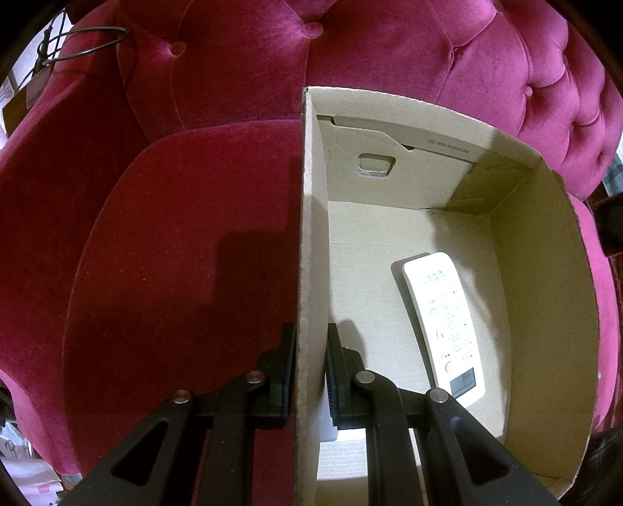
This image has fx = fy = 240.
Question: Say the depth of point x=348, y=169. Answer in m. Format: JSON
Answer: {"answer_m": 0.179}

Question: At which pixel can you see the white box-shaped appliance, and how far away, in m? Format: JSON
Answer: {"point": null, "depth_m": null}

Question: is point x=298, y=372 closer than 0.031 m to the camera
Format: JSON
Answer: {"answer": false}

